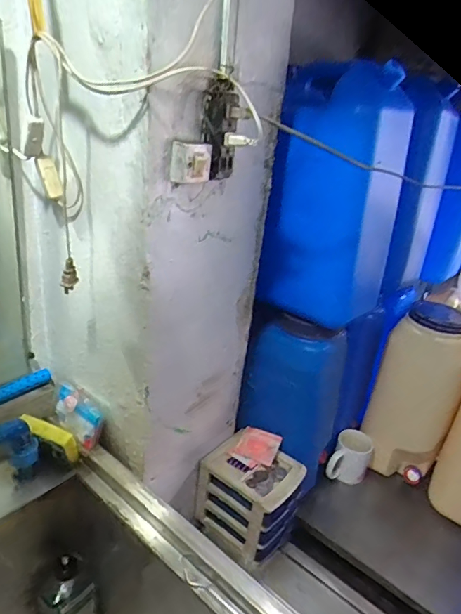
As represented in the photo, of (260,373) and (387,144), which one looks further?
(260,373)

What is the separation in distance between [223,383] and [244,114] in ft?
1.546

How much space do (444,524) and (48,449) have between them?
879 millimetres

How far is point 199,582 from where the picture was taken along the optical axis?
1.884 ft

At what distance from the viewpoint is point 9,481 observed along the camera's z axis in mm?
690

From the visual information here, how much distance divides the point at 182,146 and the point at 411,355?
77.5 cm

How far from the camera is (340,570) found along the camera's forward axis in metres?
0.888

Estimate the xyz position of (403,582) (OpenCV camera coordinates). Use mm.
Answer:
(381, 605, 971)

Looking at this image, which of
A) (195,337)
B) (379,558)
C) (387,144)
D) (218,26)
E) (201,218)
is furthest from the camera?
(379,558)

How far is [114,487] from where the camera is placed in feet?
2.254

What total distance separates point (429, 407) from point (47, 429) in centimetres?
90.6

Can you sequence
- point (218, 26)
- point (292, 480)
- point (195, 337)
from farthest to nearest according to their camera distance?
point (292, 480) > point (195, 337) > point (218, 26)

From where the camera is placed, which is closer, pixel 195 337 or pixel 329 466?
pixel 195 337

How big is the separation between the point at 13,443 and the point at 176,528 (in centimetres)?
27.0

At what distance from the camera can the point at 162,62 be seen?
1.493 feet

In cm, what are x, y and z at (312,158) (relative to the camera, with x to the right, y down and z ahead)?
(13.0, -23.6, 70.3)

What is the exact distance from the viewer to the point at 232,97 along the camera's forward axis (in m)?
0.532

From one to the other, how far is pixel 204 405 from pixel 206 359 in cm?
9.8

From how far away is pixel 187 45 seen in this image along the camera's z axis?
0.454 m

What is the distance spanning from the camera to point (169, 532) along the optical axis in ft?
2.045

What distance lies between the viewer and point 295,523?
0.953 m

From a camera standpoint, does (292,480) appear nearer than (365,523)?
Yes

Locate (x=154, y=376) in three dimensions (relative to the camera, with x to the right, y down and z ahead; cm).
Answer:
(-11.1, 10.2, 65.2)
